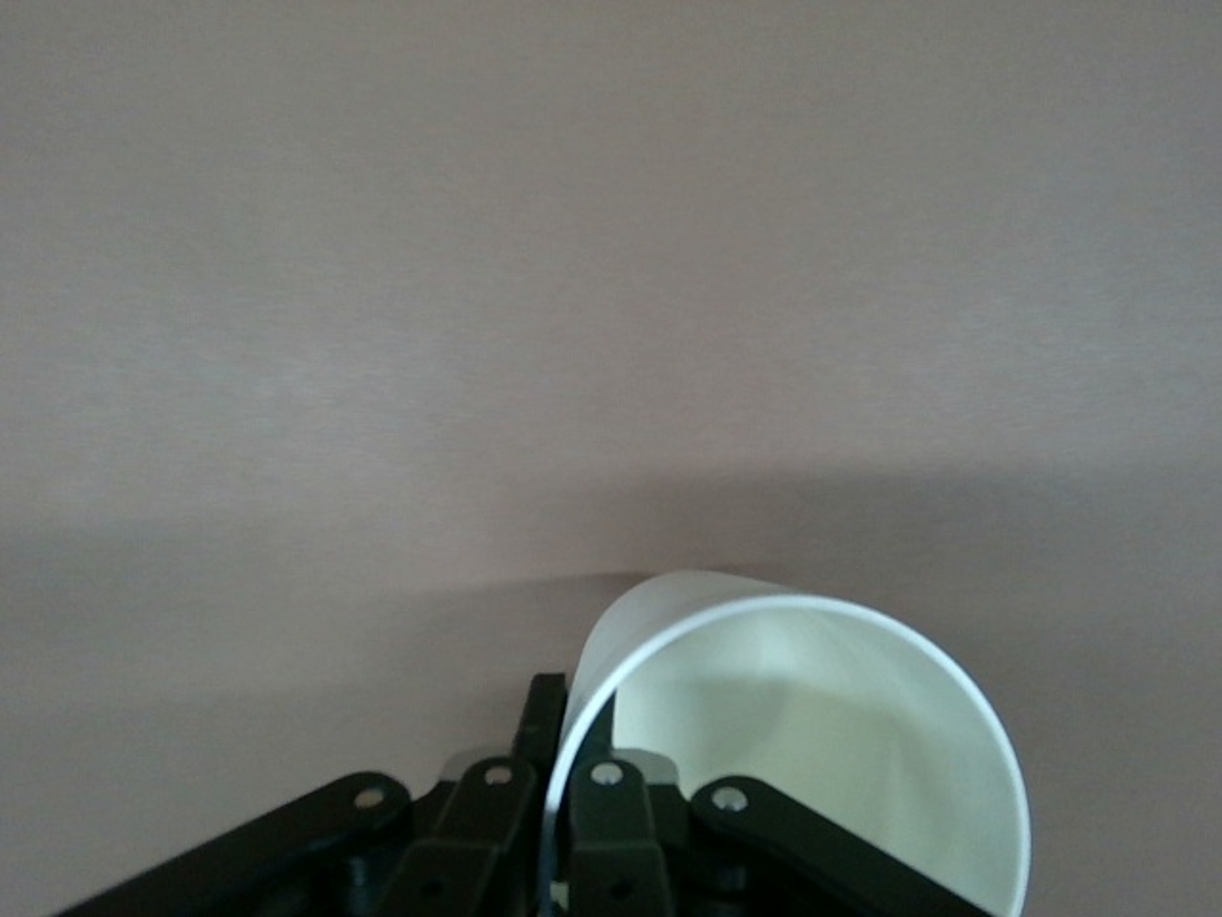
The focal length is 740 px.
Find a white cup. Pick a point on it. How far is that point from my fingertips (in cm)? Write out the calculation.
Where the fingertips would meet: pixel (570, 746), depth: about 16.4 cm
White cup: pixel (812, 696), depth: about 19.4 cm
Forward = object depth - fingertip depth = 19.4 - 16.4 = 3.0 cm
Right of the fingertips: about 6.2 cm
Down from the fingertips: about -0.2 cm
Total distance = sqrt(forward^2 + right^2 + down^2) = sqrt(3.0^2 + 6.2^2 + (-0.2)^2) = 6.9 cm
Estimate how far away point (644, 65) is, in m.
0.208
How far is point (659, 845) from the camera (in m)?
0.104
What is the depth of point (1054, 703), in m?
0.214
